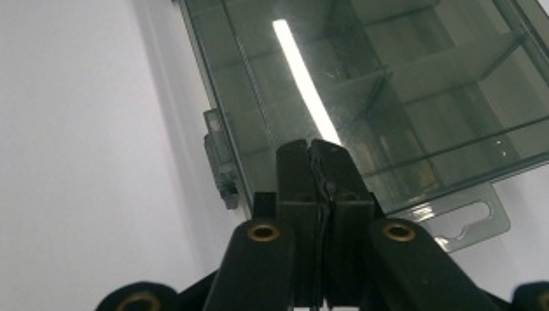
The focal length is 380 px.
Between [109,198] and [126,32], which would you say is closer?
[109,198]

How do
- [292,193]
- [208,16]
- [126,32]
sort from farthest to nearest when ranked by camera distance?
[126,32] > [208,16] > [292,193]

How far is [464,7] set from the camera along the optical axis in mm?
181

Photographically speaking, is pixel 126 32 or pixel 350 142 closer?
pixel 350 142

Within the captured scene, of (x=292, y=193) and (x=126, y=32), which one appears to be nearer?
(x=292, y=193)

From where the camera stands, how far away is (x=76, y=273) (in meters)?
0.158

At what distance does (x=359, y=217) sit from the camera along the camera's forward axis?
0.078 metres

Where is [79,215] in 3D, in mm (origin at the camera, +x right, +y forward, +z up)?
(-85, 166, -26)

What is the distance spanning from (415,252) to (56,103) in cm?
17.9

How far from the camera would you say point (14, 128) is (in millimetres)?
178

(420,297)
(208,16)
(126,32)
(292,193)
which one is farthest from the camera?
(126,32)

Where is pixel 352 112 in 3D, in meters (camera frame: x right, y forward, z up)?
(0.034, 0.168, 0.019)

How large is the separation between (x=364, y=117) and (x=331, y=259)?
0.108 meters

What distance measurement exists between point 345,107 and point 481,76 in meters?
0.075

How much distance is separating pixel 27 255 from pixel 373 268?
154 mm

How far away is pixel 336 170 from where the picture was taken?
90 mm

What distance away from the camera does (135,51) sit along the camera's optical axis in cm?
19.3

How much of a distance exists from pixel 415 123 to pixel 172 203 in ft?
0.387

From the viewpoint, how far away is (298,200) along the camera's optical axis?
0.258 ft

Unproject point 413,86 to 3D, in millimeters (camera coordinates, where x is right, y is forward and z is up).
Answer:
(61, 165, 30)

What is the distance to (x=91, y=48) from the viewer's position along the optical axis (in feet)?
0.633

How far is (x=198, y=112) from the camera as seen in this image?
0.182 metres

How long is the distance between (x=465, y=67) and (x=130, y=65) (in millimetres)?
159
